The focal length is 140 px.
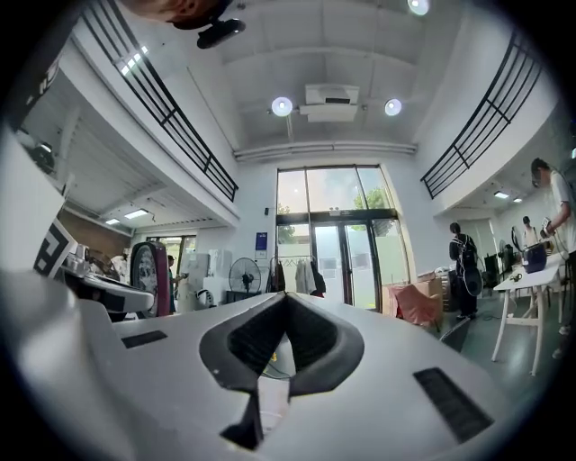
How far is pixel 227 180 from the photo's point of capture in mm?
3552

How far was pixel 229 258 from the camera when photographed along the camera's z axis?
3.223 meters

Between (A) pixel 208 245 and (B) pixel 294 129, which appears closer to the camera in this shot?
(A) pixel 208 245

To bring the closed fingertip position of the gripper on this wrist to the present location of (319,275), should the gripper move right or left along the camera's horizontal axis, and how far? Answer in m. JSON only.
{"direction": "right", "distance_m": 0.684}

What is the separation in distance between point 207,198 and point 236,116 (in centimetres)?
318.0

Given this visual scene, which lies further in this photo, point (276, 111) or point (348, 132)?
point (348, 132)

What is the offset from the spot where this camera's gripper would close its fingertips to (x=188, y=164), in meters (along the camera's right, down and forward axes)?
(-1.574, -1.080, 1.671)

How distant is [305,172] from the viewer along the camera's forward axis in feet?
13.746

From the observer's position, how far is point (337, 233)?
342.6 cm

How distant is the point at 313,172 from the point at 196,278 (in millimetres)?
4477

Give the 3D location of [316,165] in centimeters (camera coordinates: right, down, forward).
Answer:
(94.5, -209.2, 421.3)

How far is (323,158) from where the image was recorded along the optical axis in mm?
3957

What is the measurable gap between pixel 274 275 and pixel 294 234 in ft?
4.053

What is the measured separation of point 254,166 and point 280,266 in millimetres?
3366

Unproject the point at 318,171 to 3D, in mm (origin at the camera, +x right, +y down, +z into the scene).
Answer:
(987, -1850, 4174)

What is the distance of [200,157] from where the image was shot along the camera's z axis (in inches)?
95.58

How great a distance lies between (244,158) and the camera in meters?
4.058

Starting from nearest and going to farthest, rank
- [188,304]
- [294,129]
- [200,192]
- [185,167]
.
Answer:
[185,167], [200,192], [188,304], [294,129]

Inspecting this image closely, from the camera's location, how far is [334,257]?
324.5 centimetres

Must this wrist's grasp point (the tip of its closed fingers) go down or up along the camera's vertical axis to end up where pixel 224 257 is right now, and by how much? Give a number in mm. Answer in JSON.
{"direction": "down", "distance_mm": 624}

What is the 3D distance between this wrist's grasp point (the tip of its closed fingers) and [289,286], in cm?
318.4

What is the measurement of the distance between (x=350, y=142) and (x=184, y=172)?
432.8 cm

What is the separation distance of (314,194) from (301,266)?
216.6 cm

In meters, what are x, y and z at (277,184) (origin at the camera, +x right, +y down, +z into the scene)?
(-0.308, -1.366, 4.064)

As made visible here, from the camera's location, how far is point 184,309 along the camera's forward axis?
2574mm

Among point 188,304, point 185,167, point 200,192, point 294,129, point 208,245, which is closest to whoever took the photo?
point 185,167

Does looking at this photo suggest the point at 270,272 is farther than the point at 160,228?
No
